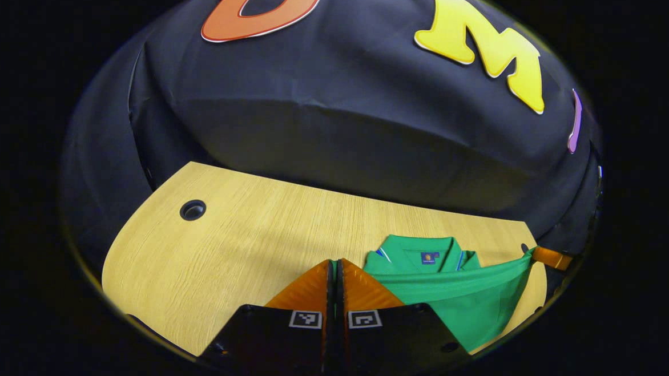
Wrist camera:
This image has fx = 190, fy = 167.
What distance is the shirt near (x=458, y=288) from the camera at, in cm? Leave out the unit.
18.8
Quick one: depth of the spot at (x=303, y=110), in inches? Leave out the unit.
10.2
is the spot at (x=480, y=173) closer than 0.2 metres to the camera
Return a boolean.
False
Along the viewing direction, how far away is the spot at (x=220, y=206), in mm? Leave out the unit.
279
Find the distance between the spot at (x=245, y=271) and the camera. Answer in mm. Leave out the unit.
198
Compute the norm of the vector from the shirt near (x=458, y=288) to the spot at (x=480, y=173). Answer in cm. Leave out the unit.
25.7
